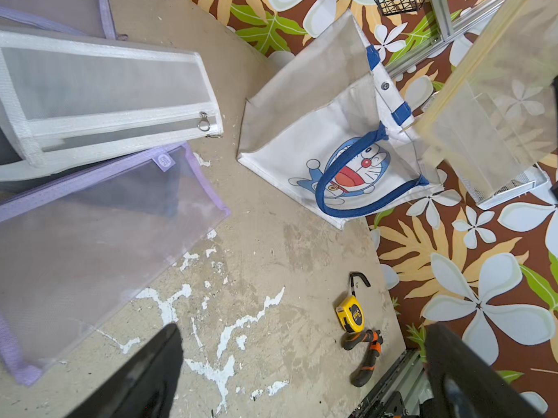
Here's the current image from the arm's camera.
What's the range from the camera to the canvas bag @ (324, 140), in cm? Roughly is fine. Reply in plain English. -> I'd say 42 cm.
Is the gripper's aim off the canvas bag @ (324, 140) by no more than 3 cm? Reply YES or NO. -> NO.
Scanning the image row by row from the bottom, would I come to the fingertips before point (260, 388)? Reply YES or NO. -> NO.
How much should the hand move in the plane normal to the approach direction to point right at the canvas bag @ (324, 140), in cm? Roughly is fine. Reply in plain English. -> The gripper should go 3 cm to the right and 5 cm down.
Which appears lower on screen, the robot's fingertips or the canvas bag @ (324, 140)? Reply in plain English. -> The robot's fingertips are lower in the image.
